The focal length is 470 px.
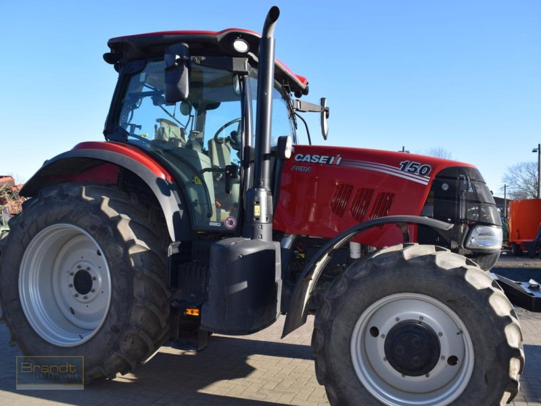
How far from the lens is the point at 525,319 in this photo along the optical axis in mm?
6828

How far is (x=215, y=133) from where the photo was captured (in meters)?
3.92

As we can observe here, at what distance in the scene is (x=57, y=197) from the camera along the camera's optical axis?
12.8 feet

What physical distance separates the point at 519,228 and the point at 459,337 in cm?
1888

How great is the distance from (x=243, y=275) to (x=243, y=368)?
4.68ft

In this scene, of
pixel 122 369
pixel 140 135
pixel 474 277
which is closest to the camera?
pixel 474 277

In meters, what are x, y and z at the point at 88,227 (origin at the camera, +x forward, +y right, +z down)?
(3.74, -1.45, 0.19)

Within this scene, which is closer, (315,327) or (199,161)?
(315,327)

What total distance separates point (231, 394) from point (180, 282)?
96cm

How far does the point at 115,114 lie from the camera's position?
14.5 ft

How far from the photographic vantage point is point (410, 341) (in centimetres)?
289

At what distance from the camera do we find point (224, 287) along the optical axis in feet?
10.8

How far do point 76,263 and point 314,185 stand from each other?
2.13 meters

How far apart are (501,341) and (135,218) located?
2.71 metres

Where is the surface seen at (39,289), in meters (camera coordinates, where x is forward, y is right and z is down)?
(4.09, -2.02, 0.76)

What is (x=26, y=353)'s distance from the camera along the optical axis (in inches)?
152

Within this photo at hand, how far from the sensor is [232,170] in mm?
3805

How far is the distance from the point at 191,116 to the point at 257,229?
1181 mm

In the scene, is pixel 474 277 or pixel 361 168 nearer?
pixel 474 277

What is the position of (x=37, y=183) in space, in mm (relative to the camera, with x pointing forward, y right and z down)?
(4387, -2181, -187)

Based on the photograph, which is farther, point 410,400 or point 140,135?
point 140,135

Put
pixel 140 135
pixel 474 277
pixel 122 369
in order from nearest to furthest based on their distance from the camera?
1. pixel 474 277
2. pixel 122 369
3. pixel 140 135

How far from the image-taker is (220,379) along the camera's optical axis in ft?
13.1
